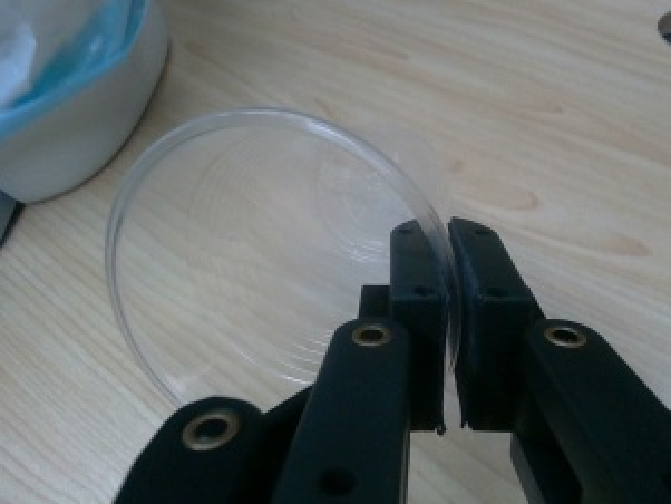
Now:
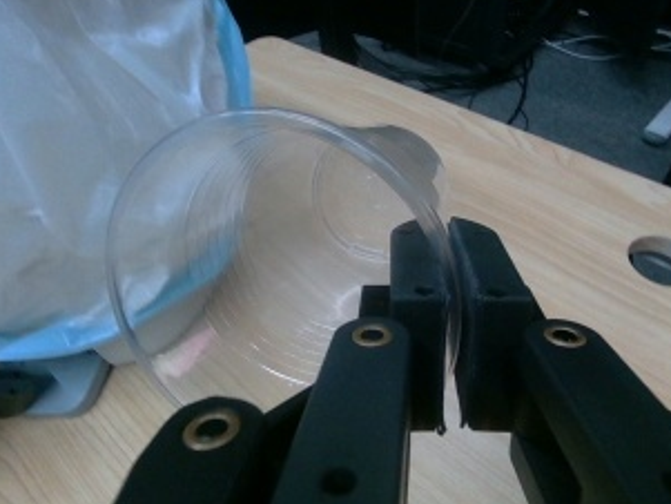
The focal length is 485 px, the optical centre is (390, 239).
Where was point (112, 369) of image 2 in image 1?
[22, 207]
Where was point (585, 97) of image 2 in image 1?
out of view
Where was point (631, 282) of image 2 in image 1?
[665, 57]
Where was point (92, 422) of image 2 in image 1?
[1, 265]
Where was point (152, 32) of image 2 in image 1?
out of view
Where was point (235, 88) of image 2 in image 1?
out of view
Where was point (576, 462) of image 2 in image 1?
on the gripper
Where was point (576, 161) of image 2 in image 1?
out of view
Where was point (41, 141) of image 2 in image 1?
out of view
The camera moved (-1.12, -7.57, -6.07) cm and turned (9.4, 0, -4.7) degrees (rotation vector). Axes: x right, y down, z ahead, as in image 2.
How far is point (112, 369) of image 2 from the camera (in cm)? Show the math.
In image 1: (22, 207)
Lens distortion: small
Without the rotation = (22, 207) rotated by (-9.4, 0, 4.7) degrees = (23, 257)
Parallax in y = 257 − 369 = -112 px
Pixels from centre = 257 − 239 = 18 px
Depth = (focal length × move down − pixels from centre × move ahead) / parallax = (485 × (-7.57) − 18 × (-6.07)) / (-112) = (-3671.45 − (-109.26)) / (-112) = -3562.19 / (-112) = 31.8 cm
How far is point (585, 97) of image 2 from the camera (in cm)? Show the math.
In image 1: out of view, so can't triangulate
Depth by eye ≈ 160.1 cm
